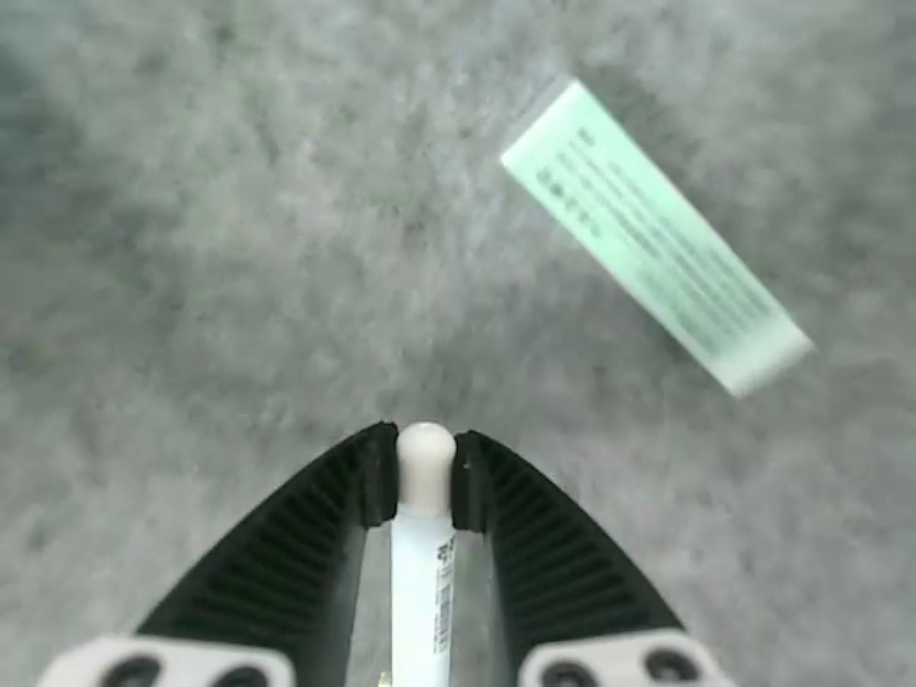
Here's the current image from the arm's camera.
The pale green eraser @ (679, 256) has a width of 0.017 m.
